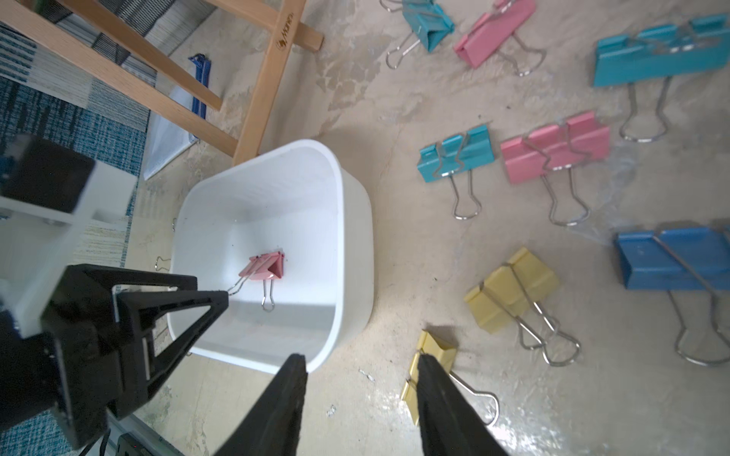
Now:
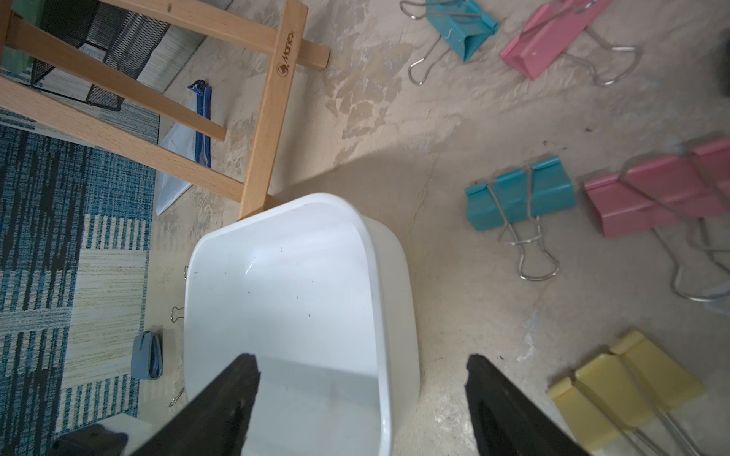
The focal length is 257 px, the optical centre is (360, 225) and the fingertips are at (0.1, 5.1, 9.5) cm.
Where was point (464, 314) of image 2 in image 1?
[411, 249]
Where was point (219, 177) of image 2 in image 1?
[216, 131]
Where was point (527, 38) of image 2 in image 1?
[471, 35]
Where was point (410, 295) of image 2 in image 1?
[371, 234]
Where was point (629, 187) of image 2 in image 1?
[526, 145]
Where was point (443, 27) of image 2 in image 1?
[414, 24]
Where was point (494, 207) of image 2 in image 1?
[437, 161]
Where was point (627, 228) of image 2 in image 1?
[523, 175]
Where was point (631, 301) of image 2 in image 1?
[524, 229]
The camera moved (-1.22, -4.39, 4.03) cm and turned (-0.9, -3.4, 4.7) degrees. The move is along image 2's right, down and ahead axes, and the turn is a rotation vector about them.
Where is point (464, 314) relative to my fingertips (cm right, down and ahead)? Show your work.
In image 1: (411, 249)
Lens distortion: small
Without the rotation = (411, 249) rotated by (0.9, 3.4, -4.7) degrees = (429, 240)
Disparity in y = 240 − 314 = -74 px
Pixels from centre = 240 − 225 = 15 px
Depth = (focal length × move down − pixels from centre × move ahead) ÷ disparity = (257 × (-4.39) − 15 × 4.03) ÷ (-74) = (-1128.23 − 60.45) ÷ (-74) = -1188.68 ÷ (-74) = 16.1 cm
Right of the camera ≈ 6.5 cm
Down from the camera ≈ 5.2 cm
Offset = (right, down, depth) − fingertips = (6.5, 5.2, 16.1) − (0.1, 5.1, 9.5) = (6.4, 0.1, 6.6) cm
Would closing now pinch that exact spot? no
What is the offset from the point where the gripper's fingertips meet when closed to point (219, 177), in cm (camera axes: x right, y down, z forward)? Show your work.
In image 1: (216, 131)
Lens distortion: small, but non-square pixels can throw off triangulation
Depth by eye ≈ 24.3 cm
Right of the camera ≈ -13.3 cm
Down from the camera ≈ -4.3 cm
Offset = (right, down, depth) − fingertips = (-13.3, -4.3, 24.3) − (0.1, 5.1, 9.5) = (-13.4, -9.4, 14.8) cm
Would closing now pinch that exact spot? no
